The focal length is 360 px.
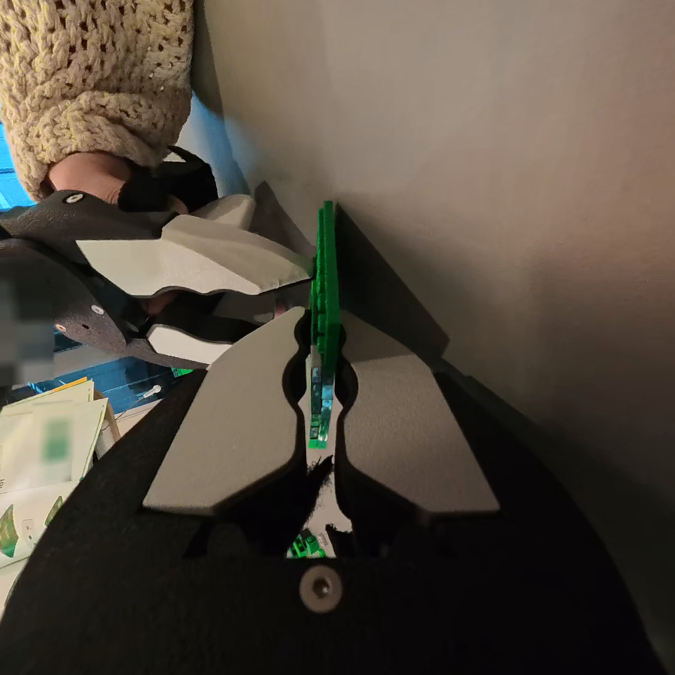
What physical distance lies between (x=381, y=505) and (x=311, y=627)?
26 mm

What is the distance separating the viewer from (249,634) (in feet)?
0.146

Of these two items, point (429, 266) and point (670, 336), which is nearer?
point (670, 336)

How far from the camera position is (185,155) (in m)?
0.205

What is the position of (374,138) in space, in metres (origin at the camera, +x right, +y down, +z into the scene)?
(0.011, -0.059, 0.108)

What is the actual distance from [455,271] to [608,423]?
0.047 m

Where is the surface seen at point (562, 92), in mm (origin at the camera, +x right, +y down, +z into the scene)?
(39, -43, 66)

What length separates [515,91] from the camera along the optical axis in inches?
2.83

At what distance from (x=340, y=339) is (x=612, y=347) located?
0.065m

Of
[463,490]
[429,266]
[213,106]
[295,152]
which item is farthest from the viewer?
[213,106]

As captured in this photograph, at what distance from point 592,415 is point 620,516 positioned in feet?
0.072

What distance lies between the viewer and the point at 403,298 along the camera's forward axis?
0.386 ft

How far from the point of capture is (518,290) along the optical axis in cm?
8.3

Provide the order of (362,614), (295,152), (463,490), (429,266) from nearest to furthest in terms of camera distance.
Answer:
(362,614) < (463,490) < (429,266) < (295,152)

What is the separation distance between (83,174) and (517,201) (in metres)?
0.197

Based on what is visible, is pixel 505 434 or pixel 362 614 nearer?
pixel 362 614

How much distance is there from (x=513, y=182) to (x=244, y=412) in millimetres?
76

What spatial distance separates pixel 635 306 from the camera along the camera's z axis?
66 mm

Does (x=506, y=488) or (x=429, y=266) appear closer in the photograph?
(x=506, y=488)

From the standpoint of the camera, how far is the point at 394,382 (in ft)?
0.306

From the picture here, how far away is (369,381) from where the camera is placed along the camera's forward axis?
3.64 inches

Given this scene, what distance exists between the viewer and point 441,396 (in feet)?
0.294

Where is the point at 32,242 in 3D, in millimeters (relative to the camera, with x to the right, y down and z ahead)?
(-125, -39, 141)
